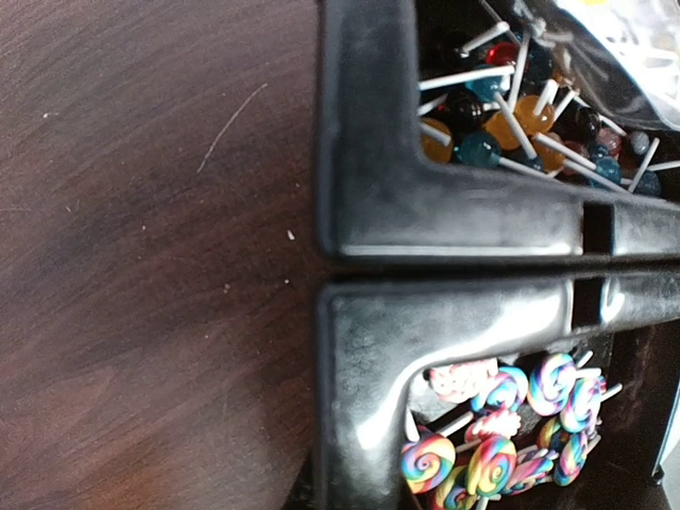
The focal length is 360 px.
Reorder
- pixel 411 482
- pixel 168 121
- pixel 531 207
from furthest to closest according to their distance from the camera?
pixel 168 121 > pixel 411 482 > pixel 531 207

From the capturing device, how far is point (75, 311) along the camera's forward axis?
14.2 cm

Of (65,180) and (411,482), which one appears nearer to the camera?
(411,482)

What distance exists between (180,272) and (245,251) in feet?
0.110

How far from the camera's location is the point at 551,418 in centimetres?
12.9

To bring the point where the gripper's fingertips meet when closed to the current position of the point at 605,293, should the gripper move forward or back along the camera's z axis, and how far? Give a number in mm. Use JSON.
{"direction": "back", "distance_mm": 46}

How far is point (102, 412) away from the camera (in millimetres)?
147

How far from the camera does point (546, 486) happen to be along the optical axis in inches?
5.21

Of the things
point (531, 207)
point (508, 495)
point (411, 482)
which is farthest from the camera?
point (508, 495)

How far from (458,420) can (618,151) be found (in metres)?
0.130

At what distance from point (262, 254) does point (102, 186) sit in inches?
3.50

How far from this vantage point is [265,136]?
0.527 ft

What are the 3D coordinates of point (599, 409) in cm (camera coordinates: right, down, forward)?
(12.7, 7.2, 14.0)

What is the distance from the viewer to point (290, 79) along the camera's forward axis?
16.1 centimetres

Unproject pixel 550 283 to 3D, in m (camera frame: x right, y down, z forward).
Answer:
(0.029, 0.002, 0.046)

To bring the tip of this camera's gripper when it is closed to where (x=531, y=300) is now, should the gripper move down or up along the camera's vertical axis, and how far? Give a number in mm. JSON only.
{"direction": "up", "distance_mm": 48}

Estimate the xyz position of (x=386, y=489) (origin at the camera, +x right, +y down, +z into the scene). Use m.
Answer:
(0.006, 0.035, 0.049)

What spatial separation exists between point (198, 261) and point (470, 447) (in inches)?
5.54

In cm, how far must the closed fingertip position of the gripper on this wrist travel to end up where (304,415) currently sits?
8.7

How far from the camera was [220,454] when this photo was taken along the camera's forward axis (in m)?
0.163

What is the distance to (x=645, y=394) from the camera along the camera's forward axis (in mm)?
122

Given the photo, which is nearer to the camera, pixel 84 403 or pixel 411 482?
pixel 411 482

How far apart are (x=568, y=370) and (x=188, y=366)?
0.557 ft

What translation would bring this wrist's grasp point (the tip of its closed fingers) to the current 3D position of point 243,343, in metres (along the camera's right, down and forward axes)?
(-0.051, -0.016, 0.070)

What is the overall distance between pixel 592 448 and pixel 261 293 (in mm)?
187

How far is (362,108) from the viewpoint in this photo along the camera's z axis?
3.9 cm
